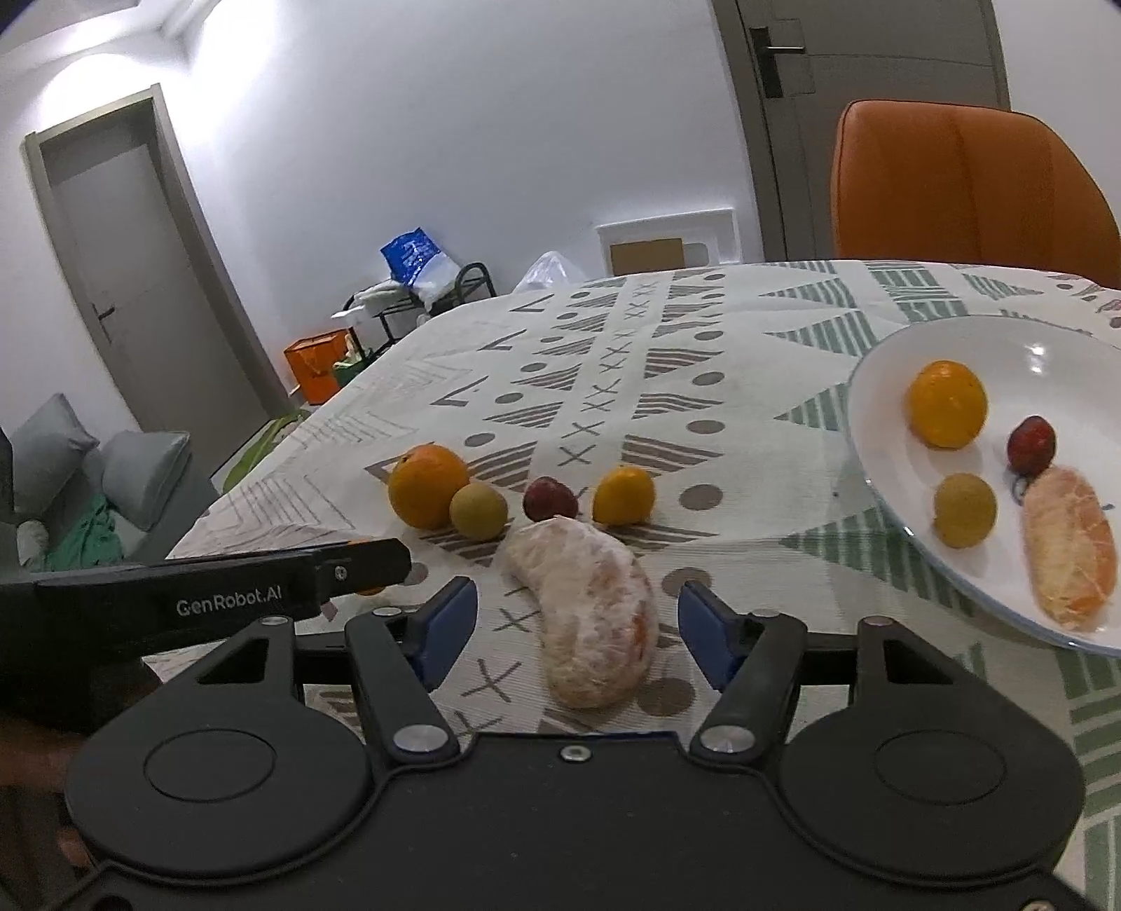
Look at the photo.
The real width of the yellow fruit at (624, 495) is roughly twenty-six millimetres.
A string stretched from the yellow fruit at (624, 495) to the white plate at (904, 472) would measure one hundred seventeen millimetres.
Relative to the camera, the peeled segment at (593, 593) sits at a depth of one hundred seventy-seven millimetres.
